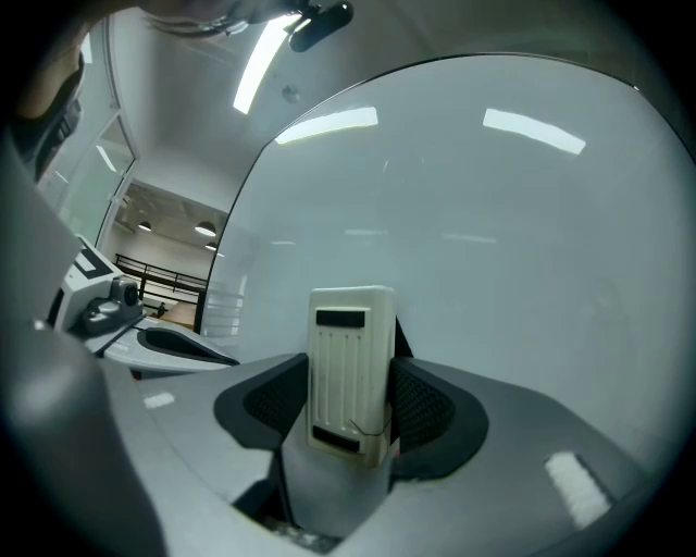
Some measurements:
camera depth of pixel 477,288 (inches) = 4
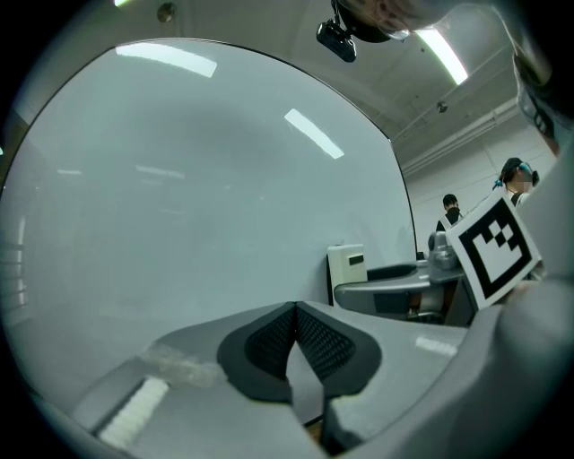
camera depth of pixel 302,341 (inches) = 3
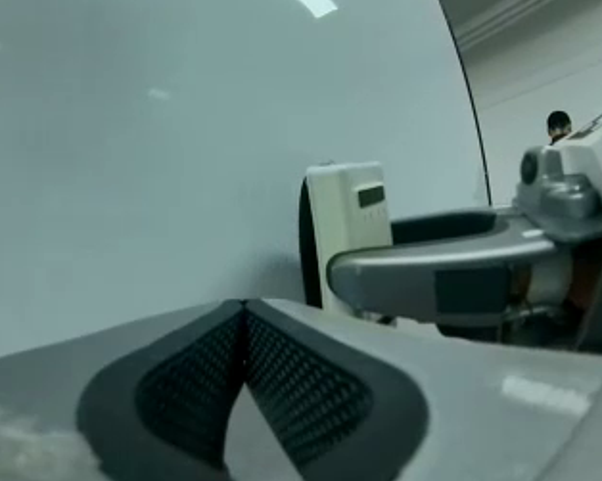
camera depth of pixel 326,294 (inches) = 6
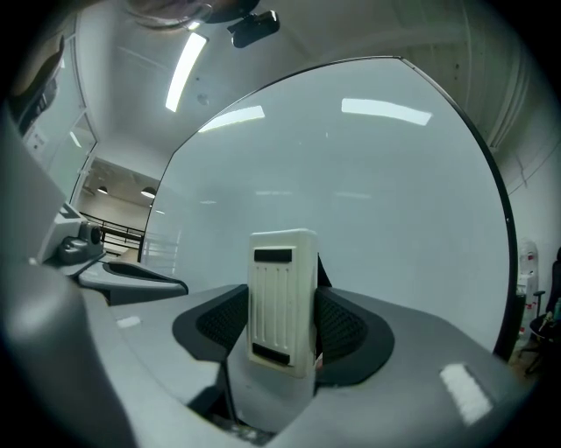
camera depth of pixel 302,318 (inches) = 3
